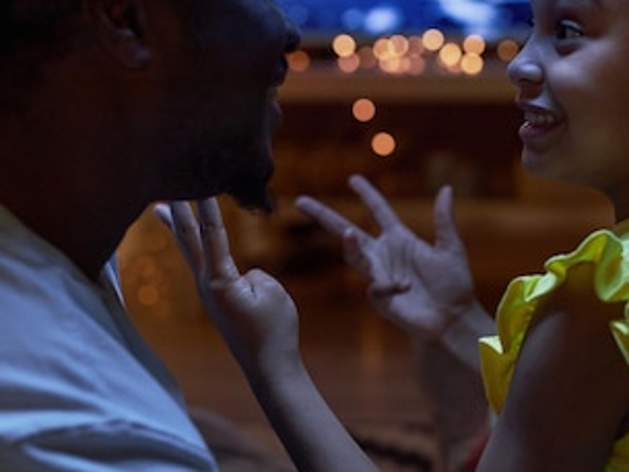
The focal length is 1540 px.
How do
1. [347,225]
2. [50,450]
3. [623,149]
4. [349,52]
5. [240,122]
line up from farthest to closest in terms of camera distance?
[349,52] → [347,225] → [623,149] → [240,122] → [50,450]

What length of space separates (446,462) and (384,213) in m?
0.34

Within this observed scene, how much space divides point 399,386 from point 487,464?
198 centimetres

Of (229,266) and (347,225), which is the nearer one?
(229,266)

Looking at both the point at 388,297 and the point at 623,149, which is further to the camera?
the point at 388,297

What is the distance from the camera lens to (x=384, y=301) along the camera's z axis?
1298 millimetres

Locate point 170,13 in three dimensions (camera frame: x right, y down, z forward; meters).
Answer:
(-0.06, -0.10, 0.69)

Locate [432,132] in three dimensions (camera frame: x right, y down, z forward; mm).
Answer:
(354, -311, 4615)

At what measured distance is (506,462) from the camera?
2.82ft

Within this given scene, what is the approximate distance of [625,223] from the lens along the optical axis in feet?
3.07

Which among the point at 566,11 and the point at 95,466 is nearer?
the point at 95,466

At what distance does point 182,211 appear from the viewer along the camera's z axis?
96 centimetres

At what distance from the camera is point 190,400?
2.68m

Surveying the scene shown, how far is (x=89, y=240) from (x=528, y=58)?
1.14 feet

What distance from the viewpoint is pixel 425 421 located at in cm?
260

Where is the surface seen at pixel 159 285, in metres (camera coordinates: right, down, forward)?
(-0.31, 0.10, 3.11)

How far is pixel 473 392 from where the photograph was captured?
4.72ft

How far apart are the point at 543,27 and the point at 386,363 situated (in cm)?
211

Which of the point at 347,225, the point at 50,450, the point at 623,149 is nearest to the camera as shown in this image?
the point at 50,450

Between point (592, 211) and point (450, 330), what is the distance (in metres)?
3.09

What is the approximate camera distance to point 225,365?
2916 mm

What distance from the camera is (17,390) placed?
2.05 feet

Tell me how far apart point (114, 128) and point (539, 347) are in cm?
28
